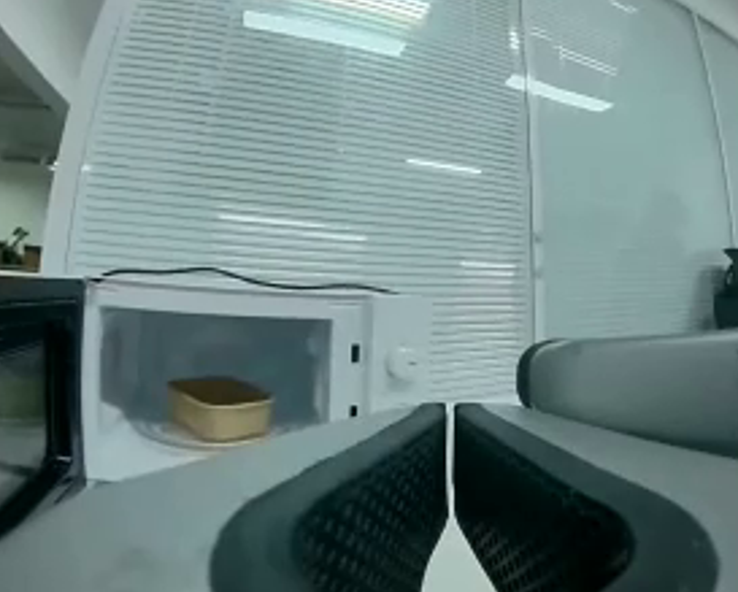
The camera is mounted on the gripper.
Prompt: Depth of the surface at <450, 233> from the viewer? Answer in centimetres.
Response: about 96 centimetres

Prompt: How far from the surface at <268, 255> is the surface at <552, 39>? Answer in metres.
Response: about 1.08 metres

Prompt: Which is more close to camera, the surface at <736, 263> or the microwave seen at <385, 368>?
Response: the microwave seen at <385, 368>

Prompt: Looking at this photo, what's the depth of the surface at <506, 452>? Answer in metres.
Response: about 0.09 metres

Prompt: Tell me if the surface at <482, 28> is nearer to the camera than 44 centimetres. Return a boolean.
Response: false

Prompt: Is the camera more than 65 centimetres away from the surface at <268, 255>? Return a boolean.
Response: true

